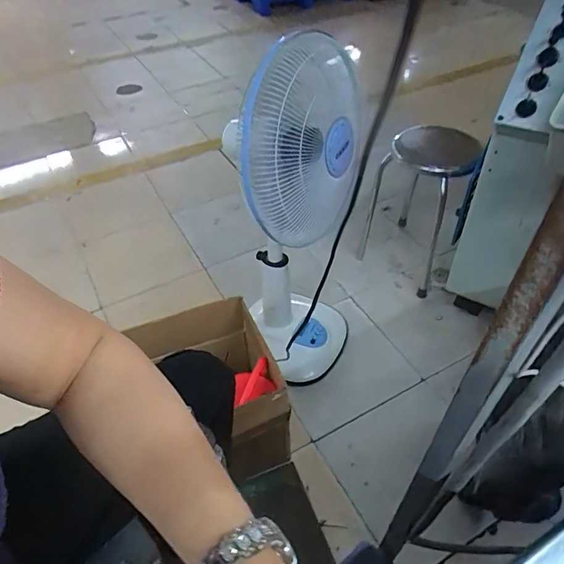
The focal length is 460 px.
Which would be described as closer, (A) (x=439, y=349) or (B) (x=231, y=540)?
(B) (x=231, y=540)

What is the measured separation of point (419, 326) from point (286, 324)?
18.38 inches

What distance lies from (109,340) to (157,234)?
179.5 cm

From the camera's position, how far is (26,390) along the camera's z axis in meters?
0.29

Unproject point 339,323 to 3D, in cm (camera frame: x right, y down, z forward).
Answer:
(19.7, 14.4, 158.2)

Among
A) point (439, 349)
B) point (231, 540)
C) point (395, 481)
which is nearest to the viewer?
point (231, 540)

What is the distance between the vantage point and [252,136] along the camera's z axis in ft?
2.76

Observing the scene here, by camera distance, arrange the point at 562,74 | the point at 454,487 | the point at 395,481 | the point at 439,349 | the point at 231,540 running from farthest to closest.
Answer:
the point at 439,349
the point at 395,481
the point at 562,74
the point at 454,487
the point at 231,540

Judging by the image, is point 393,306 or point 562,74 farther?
point 393,306

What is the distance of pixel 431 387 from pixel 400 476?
297 mm

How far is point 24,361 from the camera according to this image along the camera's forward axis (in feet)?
0.90

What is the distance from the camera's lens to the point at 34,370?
27.9 centimetres

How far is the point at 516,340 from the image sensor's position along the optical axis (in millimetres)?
365

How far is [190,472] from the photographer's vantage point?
25.4 cm

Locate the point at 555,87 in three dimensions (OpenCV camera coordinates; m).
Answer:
(0.605, -0.430, 1.016)

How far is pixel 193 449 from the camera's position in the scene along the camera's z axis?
268 mm

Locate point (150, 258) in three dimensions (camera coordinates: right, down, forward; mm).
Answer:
(-589, -106, 2050)

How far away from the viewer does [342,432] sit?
131.8 cm

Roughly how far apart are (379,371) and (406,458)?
25.9cm

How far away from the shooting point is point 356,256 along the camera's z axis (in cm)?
189.3

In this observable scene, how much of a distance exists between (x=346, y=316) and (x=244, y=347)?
1.504 ft

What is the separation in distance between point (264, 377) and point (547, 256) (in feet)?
2.84

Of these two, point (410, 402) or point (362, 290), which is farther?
point (362, 290)
